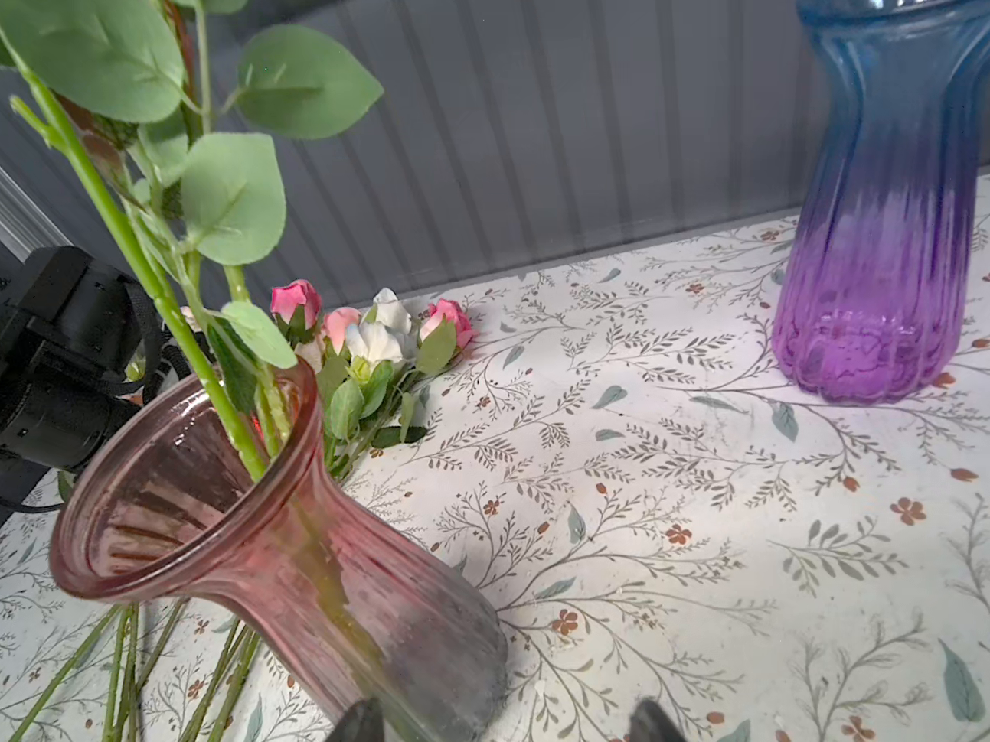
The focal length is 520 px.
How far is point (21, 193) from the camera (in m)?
0.681
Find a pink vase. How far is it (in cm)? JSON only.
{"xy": [371, 620], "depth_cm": 21.4}
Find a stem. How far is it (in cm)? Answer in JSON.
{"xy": [34, 716], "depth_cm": 39.3}
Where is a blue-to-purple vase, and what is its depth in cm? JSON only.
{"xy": [866, 333], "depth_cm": 31.4}
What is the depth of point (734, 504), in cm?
33.6
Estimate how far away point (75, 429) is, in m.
0.329
